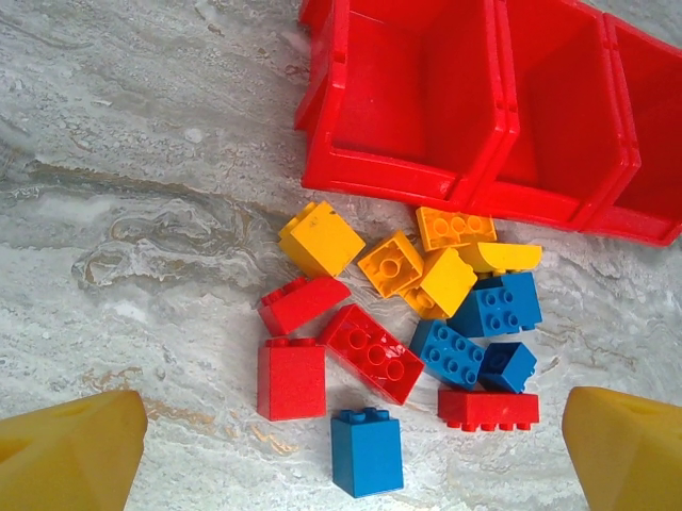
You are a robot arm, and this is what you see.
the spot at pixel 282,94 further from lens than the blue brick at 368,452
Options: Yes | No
Yes
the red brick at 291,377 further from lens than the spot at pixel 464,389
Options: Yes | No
No
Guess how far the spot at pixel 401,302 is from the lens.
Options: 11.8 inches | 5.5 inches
11.8 inches
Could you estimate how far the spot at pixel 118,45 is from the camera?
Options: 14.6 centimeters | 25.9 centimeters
25.9 centimeters
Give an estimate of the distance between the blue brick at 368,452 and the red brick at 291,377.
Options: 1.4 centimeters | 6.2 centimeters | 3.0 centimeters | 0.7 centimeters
6.2 centimeters
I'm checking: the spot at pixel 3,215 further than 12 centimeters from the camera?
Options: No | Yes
Yes
